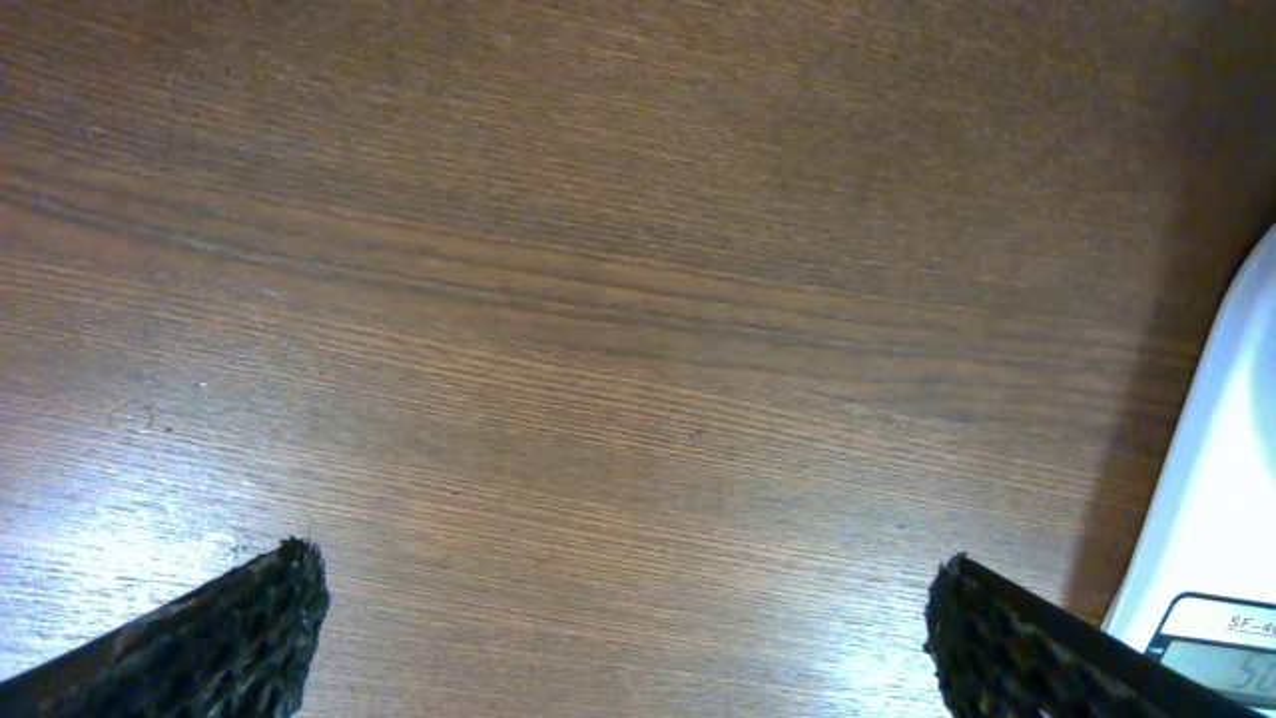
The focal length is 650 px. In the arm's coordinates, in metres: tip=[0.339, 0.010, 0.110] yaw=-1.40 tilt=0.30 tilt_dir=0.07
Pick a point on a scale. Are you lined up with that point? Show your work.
Scale: at (1193, 605)
Spot straight below the gripper: (625, 407)
Offset right in the picture ≈ 0.188 m
Offset up in the picture ≈ -0.062 m
Picture right, in the arm's axes = (cos(yaw), sin(yaw)) = (cos(-1.40), sin(-1.40)) = (0.170, -0.985)
Picture up, in the arm's axes = (-sin(yaw), cos(yaw)) = (0.985, 0.170)
Move = offset right × picture right + offset up × picture up = 0.188 × (0.170, -0.985) + (-0.062) × (0.985, 0.170) = (-0.029, -0.196) m
Goal = tip + move = (0.339, 0.010) + (-0.029, -0.196) = (0.310, -0.186) m
Length of the move = √((-0.029)² + (-0.196)²) = 0.198 m
Lined up (within 0.02 m)? 0.198 ≥ 0.02, so no
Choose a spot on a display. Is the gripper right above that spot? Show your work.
Display: at (1233, 669)
Spot straight below the gripper: (625, 407)
Offset right in the picture ≈ 0.209 m
Offset up in the picture ≈ -0.088 m
Picture right, in the arm's axes = (cos(yaw), sin(yaw)) = (cos(-1.40), sin(-1.40)) = (0.170, -0.985)
Picture up, in the arm's axes = (-sin(yaw), cos(yaw)) = (0.985, 0.170)
Move = offset right × picture right + offset up × picture up = 0.209 × (0.170, -0.985) + (-0.088) × (0.985, 0.170) = (-0.051, -0.221) m
Goal = tip + move = (0.339, 0.010) + (-0.051, -0.221) = (0.288, -0.211) m
Length of the move = √((-0.051)² + (-0.221)²) = 0.227 m
Lined up (within 0.02 m)? 0.227 ≥ 0.02, so no
